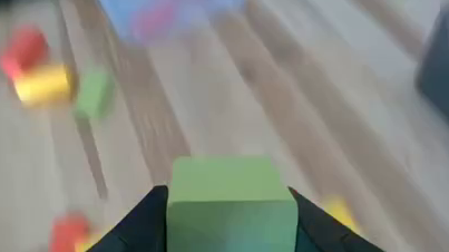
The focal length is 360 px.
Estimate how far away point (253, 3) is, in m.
0.466
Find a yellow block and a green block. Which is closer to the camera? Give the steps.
Yellow block: at (45, 85), depth: about 40.7 cm
Green block: at (233, 213), depth: about 8.1 cm
Comparison: 8.1 < 40.7
Closer: green block
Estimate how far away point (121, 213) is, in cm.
33.5
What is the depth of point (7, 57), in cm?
43.1
